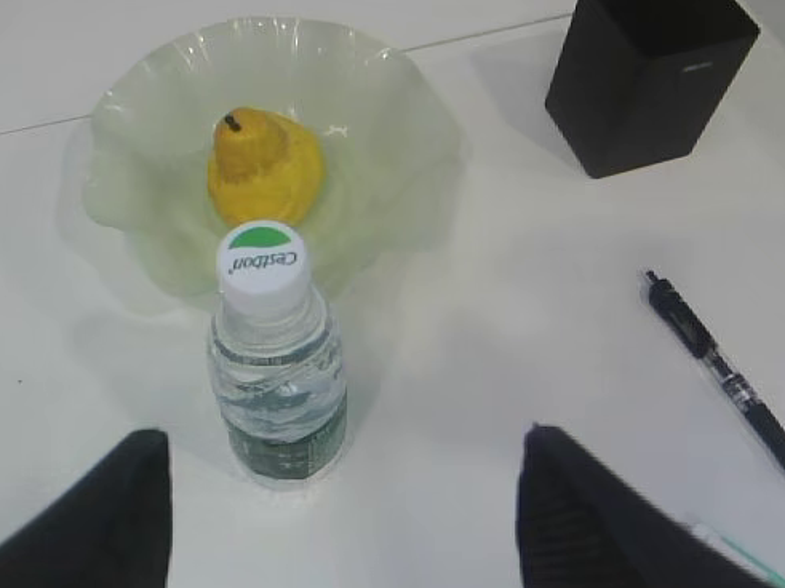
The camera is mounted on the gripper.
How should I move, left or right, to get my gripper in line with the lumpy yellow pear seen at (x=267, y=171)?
Left.

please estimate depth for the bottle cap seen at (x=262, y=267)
Approx. 26.3 centimeters.

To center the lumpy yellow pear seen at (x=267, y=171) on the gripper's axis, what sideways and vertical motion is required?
3.9 centimeters to the left and 2.9 centimeters down.

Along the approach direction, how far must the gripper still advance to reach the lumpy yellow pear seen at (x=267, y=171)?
Approx. 32.6 centimeters.

